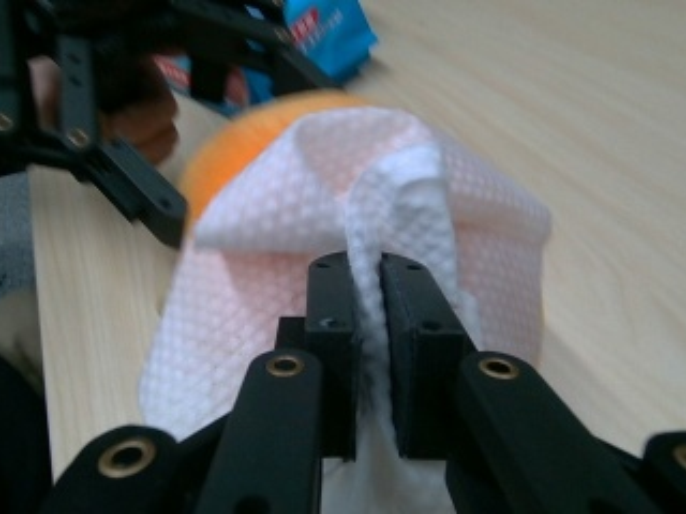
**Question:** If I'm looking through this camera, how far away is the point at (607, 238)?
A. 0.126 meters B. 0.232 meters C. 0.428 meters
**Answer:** B

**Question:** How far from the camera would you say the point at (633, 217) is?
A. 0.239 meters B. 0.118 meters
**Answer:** A

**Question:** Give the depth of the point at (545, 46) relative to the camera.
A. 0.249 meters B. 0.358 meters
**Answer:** B

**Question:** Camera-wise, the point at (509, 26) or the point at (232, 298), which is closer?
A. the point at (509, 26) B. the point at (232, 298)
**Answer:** B

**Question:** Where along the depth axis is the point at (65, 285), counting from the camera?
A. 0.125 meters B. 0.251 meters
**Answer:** B

